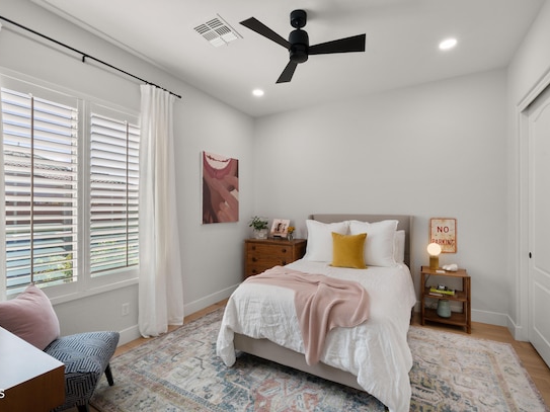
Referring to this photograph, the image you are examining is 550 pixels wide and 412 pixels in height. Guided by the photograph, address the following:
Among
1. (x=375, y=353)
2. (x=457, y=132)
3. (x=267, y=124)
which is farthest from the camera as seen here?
(x=267, y=124)

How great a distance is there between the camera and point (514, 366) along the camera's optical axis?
2416mm

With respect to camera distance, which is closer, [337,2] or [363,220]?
[337,2]

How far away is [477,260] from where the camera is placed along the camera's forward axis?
3.38 metres

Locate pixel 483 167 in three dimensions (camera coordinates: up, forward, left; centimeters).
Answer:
(43, 335, -232)

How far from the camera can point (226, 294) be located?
13.7 feet

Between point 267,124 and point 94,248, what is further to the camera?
point 267,124

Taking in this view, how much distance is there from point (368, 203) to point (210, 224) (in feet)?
7.04

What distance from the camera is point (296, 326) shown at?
2.09m

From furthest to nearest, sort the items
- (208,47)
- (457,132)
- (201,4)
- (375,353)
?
(457,132) → (208,47) → (201,4) → (375,353)

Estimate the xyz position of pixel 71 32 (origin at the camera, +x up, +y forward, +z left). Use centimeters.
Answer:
(145, 232, 171)

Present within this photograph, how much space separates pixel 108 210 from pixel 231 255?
6.61 feet

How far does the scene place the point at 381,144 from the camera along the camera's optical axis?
3.87 meters

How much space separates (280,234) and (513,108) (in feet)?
9.92

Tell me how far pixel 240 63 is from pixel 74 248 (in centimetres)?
239

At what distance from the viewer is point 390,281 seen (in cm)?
260

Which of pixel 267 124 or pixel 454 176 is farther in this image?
pixel 267 124

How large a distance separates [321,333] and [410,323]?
1.87m

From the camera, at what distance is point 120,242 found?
8.81 feet

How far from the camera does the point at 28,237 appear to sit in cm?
202

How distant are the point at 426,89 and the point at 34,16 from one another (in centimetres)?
397

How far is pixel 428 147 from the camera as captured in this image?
3.61m

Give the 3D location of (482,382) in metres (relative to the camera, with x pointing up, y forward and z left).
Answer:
(-1.29, 2.19, -1.51)
